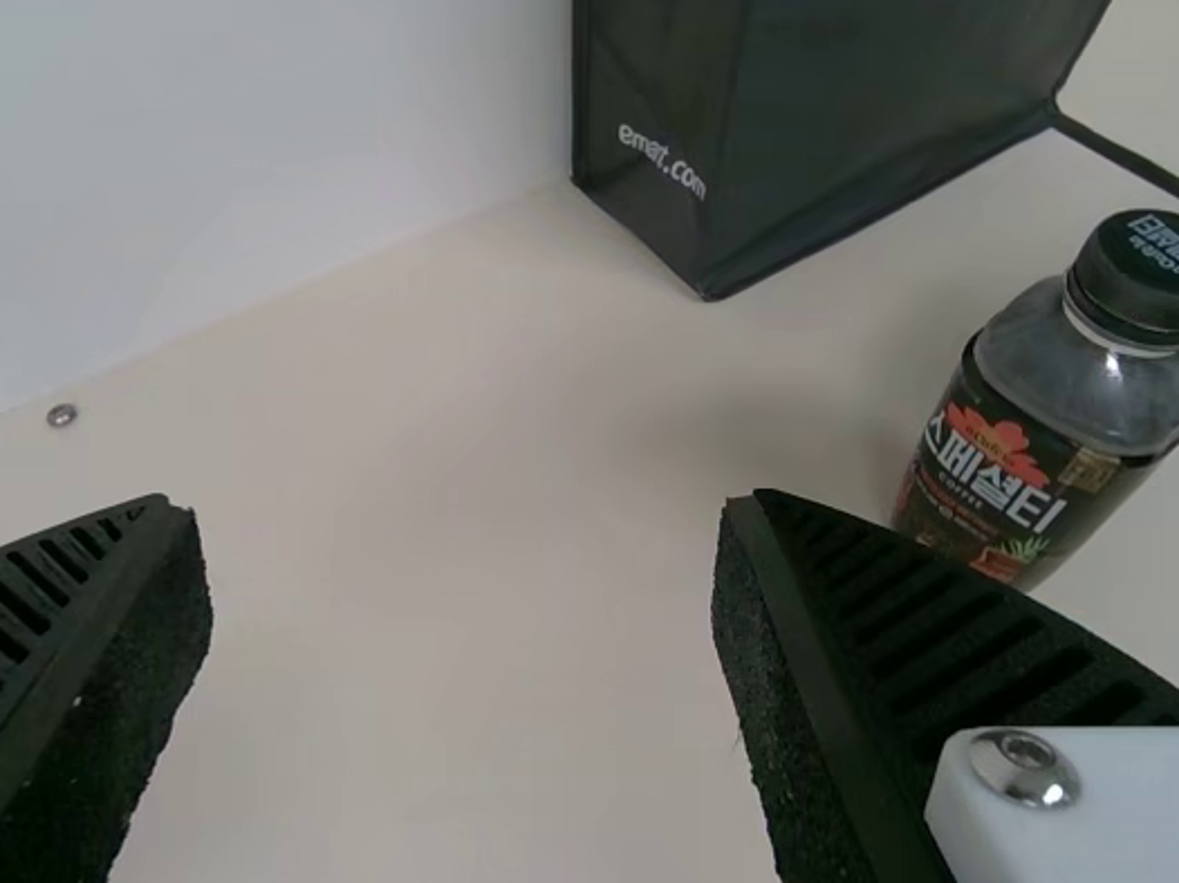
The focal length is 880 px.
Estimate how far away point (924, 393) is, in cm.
42.3
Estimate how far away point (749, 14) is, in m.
0.354
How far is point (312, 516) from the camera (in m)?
0.395
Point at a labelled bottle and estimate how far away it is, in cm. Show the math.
Location: (1038, 420)
Endpoints: (995, 316), (1150, 471)
Size in the image = √((1150 − 995)² + (471 − 316)²) = 219 px
True size ≈ 6.6 cm
Distance from the camera = focal length × true size ÷ size in the image = 880 × 6.6 ÷ 219 = 26.5 cm
